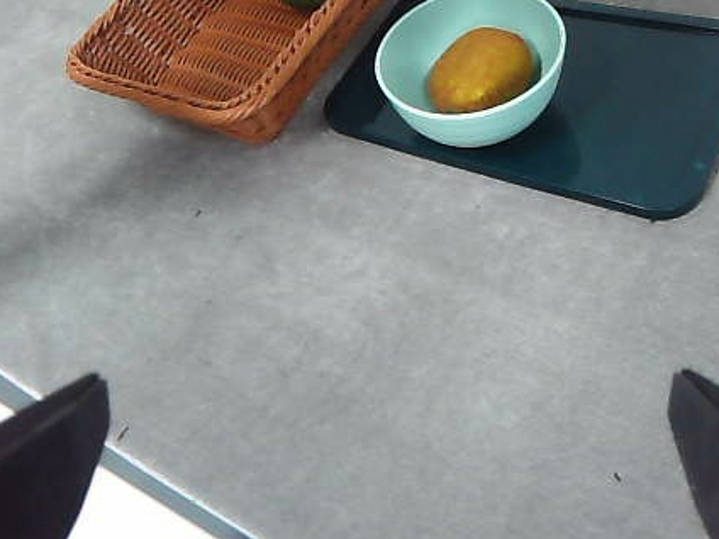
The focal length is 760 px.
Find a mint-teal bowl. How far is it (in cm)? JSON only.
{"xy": [426, 33], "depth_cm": 51.6}
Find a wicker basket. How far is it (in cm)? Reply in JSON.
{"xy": [199, 44], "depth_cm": 64.1}
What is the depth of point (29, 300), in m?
0.527
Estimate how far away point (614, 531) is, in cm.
34.9
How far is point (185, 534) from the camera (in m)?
0.401
